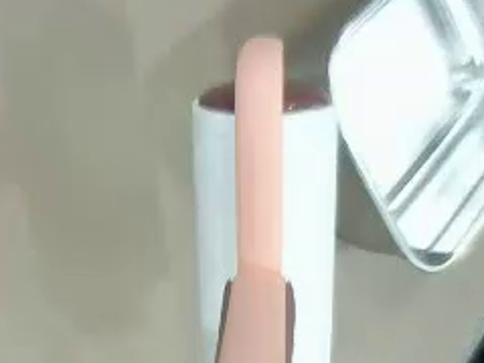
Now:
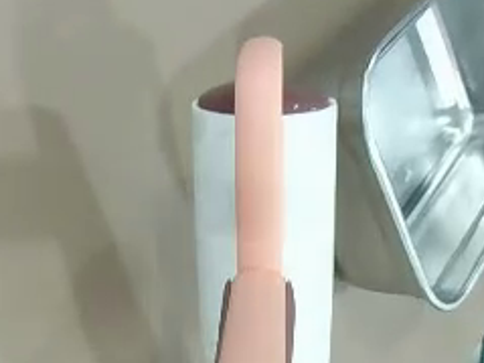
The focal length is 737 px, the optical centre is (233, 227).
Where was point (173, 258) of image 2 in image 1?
[163, 225]
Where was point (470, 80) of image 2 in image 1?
out of view
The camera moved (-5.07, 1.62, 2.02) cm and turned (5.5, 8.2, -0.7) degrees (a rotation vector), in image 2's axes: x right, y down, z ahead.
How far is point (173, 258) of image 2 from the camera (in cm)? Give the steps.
Match in image 1: (163, 225)
Lens distortion: small
Without the rotation = (163, 225) rotated by (-5.5, -8.2, 0.7) degrees = (53, 295)
Parallax in x = 53 − 173 = -120 px
Pixels from centre = 53 − 233 = -180 px
Depth = (focal length × move right − pixels from centre × move ahead) ÷ parallax = (737 × (-5.07) − (-180) × 2.02) ÷ (-120) = (-3736.59 − (-363.6)) ÷ (-120) = -3372.99 ÷ (-120) = 28.1 cm
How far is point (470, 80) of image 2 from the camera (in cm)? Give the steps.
Match in image 1: out of view, so can't triangulate
Depth by eye ≈ 42.8 cm
